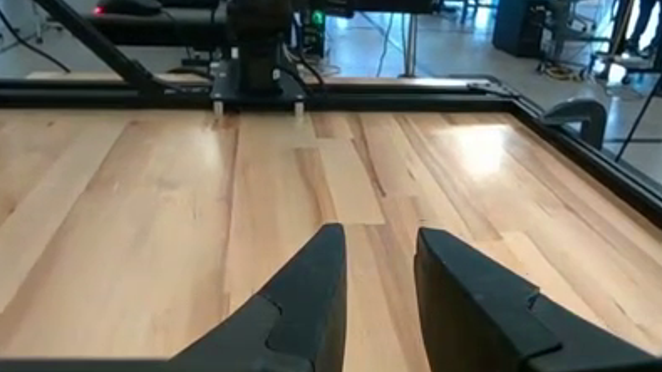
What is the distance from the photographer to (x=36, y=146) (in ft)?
1.913

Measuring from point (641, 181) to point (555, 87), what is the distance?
4051 mm

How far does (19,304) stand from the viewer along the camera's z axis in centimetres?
36.0

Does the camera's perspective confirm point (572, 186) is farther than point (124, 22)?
No

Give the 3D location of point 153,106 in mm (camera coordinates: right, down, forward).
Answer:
(-235, -106, 716)

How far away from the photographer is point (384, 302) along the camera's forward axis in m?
0.384

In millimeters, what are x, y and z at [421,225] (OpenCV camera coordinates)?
(80, 34, 483)

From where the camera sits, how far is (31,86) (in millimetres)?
728

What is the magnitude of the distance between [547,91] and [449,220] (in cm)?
402.5

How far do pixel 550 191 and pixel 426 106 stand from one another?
0.865ft

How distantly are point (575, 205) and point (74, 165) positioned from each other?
503mm

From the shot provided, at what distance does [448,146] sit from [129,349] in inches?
17.27

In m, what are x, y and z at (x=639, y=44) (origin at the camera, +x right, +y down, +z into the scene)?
(2.737, -1.257, 4.693)

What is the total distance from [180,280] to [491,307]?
349 mm

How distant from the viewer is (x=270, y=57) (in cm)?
71.6

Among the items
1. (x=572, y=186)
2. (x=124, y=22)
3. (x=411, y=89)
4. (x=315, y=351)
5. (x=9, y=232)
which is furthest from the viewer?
(x=124, y=22)

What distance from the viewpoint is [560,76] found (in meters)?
4.633

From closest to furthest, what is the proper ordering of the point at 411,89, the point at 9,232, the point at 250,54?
the point at 9,232
the point at 250,54
the point at 411,89

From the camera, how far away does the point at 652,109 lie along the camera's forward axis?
400.3 cm

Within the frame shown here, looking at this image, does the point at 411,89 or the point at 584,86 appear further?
the point at 584,86

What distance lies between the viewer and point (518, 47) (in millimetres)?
5194

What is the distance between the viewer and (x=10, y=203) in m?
0.475

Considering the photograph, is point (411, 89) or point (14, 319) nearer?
point (14, 319)
